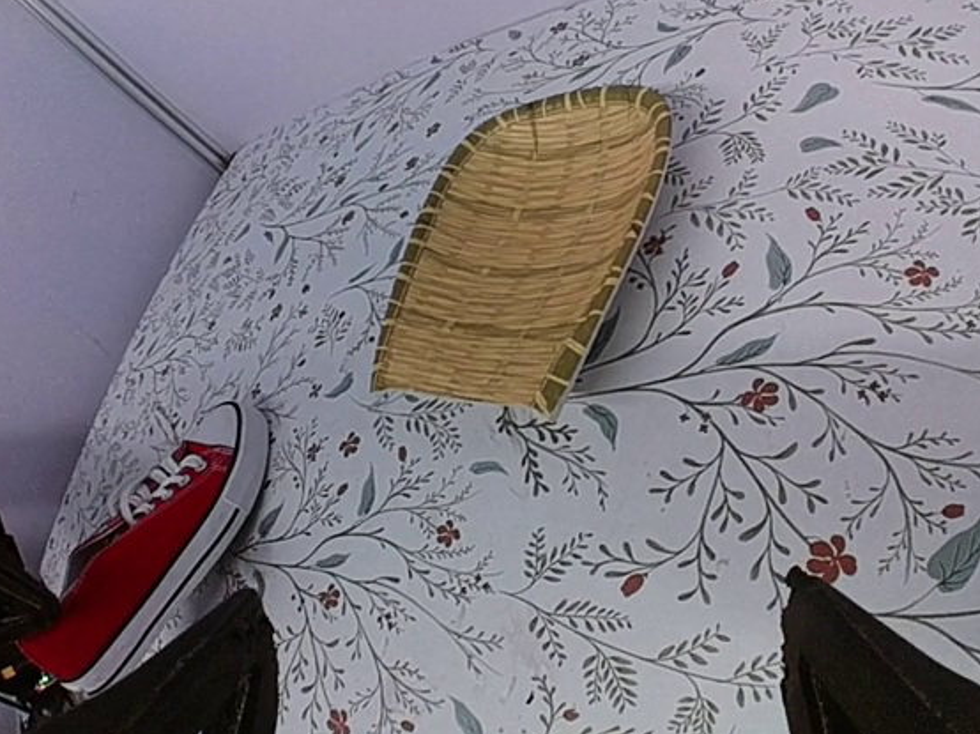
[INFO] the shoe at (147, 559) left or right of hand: Left
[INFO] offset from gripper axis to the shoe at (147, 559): 9 inches left, 7 inches down
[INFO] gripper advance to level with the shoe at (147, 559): 6 inches
